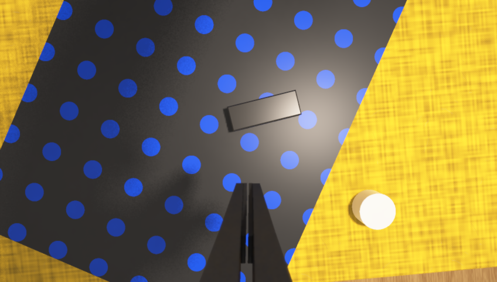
Query: Is the cylinder left or right of the robot hand? Answer in JSON.
Result: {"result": "right"}
Query: Tell me the distance from the camera to the cylinder. (Unit: centimetres) Answer in JSON.
Result: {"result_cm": 27.9}
Query: how far in front of the tool tip is the block, along the approach
(Unit: centimetres) Answer in JSON.
Result: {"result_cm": 16.0}
Query: Does the end effector need a leftward or rightward shift to align with the block? Answer in JSON.
Result: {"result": "right"}
Query: How much left-right adjustment before the fingers are lined up with pixel (x=203, y=112)? (Unit: centimetres) Answer in JSON. Count right as positive.
Result: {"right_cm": -5.1}
Query: Where does pixel (x=149, y=202) sit laterally compared with the fingertips? (Unit: centimetres) Answer in JSON. Use signs: + is right.
Result: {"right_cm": -11.1}
